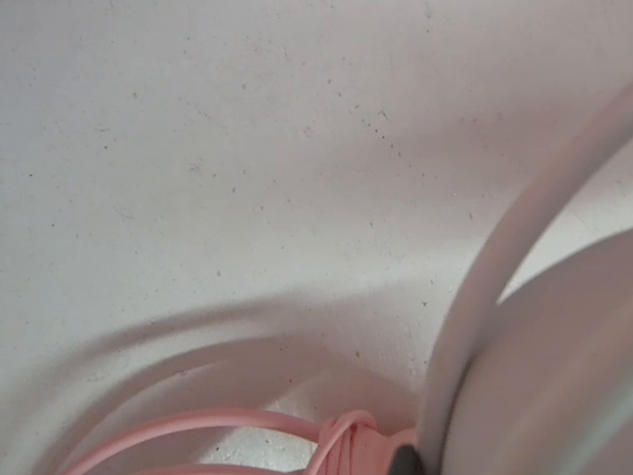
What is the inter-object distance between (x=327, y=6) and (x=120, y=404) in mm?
171

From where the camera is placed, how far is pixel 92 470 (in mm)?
249

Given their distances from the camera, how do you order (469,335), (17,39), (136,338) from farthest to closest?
(136,338) → (17,39) → (469,335)

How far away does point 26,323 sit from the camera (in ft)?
0.78

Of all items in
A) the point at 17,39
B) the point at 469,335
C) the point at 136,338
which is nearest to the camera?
the point at 469,335

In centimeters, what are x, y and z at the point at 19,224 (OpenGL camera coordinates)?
(-10.5, 0.6, -23.1)

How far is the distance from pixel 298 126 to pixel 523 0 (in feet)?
0.38

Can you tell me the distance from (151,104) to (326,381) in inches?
5.10

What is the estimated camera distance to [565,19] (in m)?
0.23

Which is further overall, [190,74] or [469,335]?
[190,74]

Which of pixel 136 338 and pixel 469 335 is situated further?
pixel 136 338

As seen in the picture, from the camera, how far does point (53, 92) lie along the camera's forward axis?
0.22m

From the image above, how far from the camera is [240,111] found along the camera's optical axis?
228mm

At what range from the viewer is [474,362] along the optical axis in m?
0.09

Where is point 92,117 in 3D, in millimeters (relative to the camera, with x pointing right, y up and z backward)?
(-81, 44, -225)

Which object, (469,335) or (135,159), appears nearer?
(469,335)

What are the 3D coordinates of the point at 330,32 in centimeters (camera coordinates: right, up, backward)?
(0.7, 8.0, -22.4)

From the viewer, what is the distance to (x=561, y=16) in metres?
0.23

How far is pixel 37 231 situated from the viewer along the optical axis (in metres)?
0.23

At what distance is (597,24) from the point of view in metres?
0.23

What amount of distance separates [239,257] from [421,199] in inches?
3.16

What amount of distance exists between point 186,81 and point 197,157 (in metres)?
0.03
